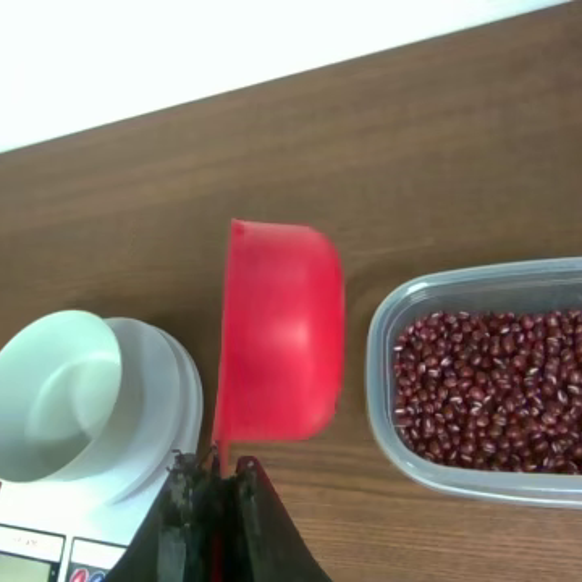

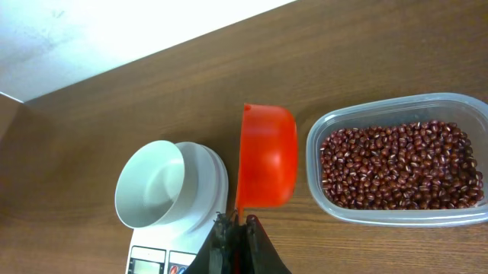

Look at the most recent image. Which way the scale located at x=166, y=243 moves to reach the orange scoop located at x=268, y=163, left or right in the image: right.
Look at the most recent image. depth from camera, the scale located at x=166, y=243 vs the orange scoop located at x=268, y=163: farther
